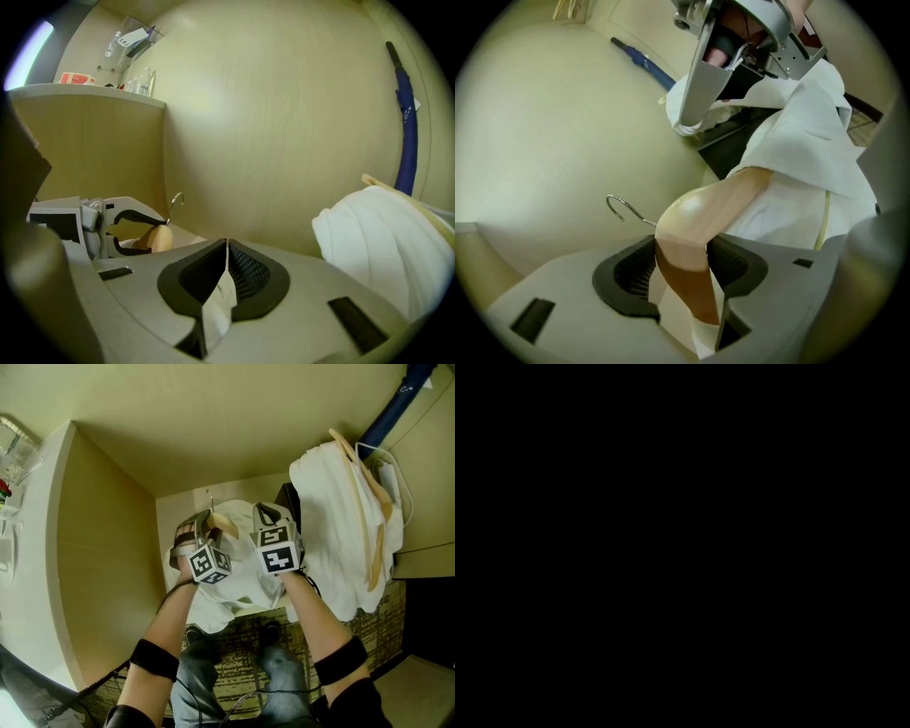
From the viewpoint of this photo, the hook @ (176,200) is 44 cm away.
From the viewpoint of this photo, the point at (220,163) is 33 cm away.
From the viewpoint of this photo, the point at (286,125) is 23 cm away.
